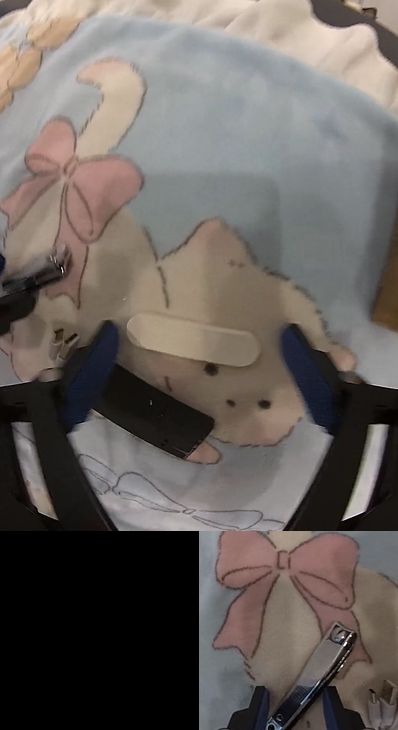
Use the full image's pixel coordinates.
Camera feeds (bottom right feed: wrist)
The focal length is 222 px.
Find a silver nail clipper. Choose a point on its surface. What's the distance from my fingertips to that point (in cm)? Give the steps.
Where the fingertips would meet: pixel (295, 692), depth ≈ 13.1 cm
Silver nail clipper: pixel (320, 678), depth ≈ 12.0 cm
Forward = object depth - fingertip depth = 12.0 - 13.1 = -1.1 cm
Right of the fingertips ≈ 1.4 cm
Down from the fingertips ≈ -1.1 cm
Total distance = √(forward² + right² + down²) = √((-1.1)² + 1.4² + (-1.1)²) = 2.1 cm
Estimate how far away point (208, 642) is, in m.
0.118
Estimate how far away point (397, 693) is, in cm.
12.9
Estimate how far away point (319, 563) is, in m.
0.126
